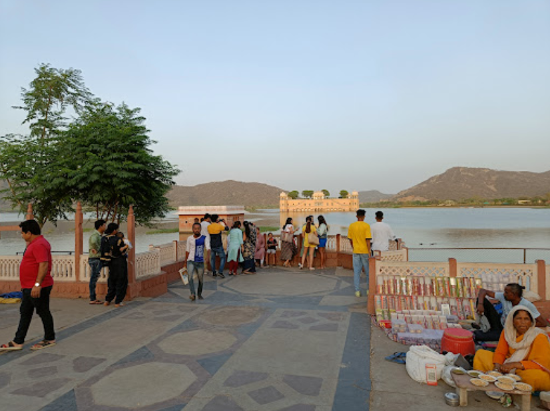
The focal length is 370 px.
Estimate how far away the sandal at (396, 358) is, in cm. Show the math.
Edge pixels: (385, 357), (405, 358)
True size ≈ 25.8 cm
Size in the image = √((405 − 385)² + (358 − 357)²) = 20 px
Depth = focal length × true size / size in the image = 370 × 25.8 / 20 = 477.3 cm
